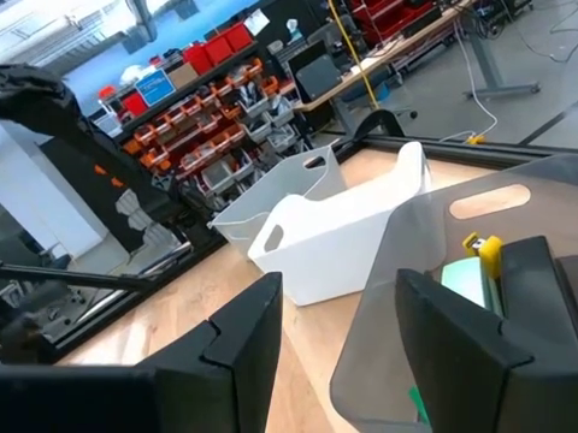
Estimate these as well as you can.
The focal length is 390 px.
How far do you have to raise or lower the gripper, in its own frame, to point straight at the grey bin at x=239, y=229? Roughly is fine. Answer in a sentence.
The up/down offset of the grey bin at x=239, y=229 from the tool axis, in gripper coordinates, is 15cm down.
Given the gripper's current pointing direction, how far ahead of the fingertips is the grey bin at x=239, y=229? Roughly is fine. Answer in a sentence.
Depth-wise, along the approach, the grey bin at x=239, y=229 lies in front of the fingers by 41cm.
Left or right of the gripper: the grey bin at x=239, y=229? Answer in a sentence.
For alignment with the grey bin at x=239, y=229, the direction of travel is left.
